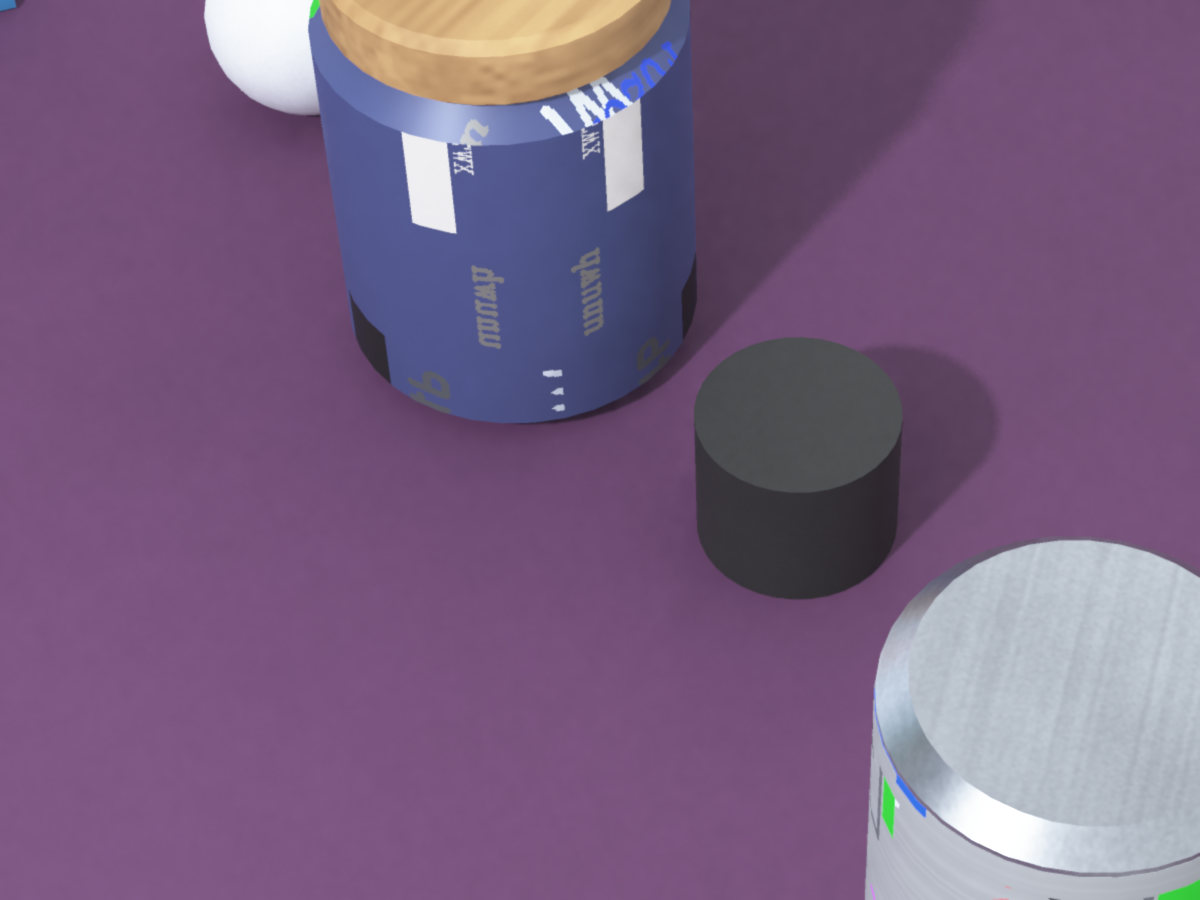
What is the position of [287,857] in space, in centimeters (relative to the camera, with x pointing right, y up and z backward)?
(-5.4, -7.1, -53.1)

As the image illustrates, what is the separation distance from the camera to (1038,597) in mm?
393

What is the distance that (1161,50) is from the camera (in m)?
0.659

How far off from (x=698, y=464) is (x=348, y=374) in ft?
0.283

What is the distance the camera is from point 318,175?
2.114 ft

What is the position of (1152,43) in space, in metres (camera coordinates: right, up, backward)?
(0.120, 0.088, -0.661)

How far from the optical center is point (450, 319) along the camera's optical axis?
1.866 feet

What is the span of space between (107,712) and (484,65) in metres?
0.137

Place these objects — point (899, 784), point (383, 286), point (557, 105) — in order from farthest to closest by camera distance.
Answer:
point (383, 286) > point (557, 105) > point (899, 784)

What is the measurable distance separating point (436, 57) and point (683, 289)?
0.089 metres

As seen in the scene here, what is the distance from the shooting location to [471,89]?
527mm

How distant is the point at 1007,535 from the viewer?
57.2cm

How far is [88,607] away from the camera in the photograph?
22.44 inches

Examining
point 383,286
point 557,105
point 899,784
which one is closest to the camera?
point 899,784

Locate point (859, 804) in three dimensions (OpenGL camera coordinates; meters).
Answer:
(0.045, -0.062, -0.534)

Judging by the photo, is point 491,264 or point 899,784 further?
point 491,264

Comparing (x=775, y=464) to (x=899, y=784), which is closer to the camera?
(x=899, y=784)

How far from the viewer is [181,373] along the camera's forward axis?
60.8 cm

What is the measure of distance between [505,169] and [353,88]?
31 millimetres

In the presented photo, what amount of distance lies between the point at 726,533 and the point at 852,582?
0.085 ft

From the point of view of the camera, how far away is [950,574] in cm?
39.9

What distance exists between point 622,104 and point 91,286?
14.2 cm

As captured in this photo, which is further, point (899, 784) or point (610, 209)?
point (610, 209)
